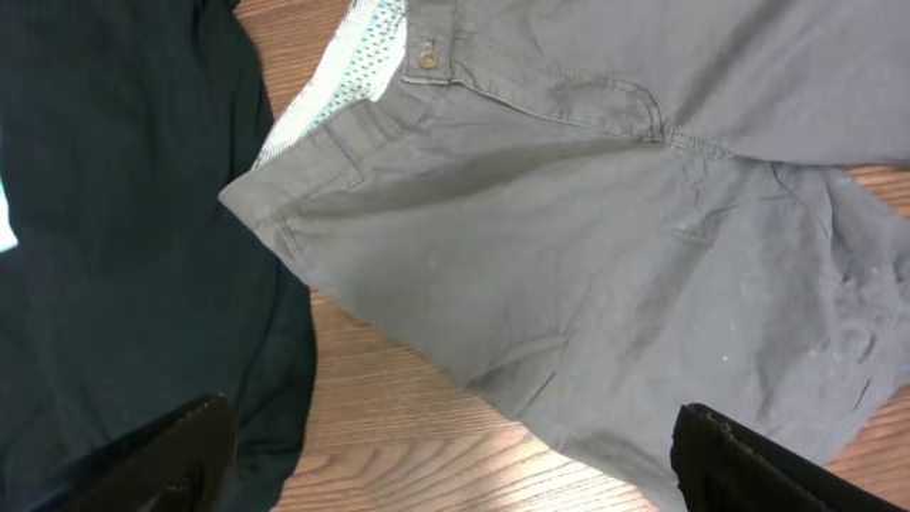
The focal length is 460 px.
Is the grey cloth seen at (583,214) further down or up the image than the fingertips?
up
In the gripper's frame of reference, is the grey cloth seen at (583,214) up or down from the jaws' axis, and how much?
5.9 cm down
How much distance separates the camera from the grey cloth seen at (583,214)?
36.9 cm
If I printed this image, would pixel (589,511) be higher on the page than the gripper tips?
no
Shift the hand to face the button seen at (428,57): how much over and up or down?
2.3 cm left; 5.3 cm up
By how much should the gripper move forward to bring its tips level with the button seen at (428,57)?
33.2 cm
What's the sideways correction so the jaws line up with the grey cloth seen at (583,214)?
10.1 cm right
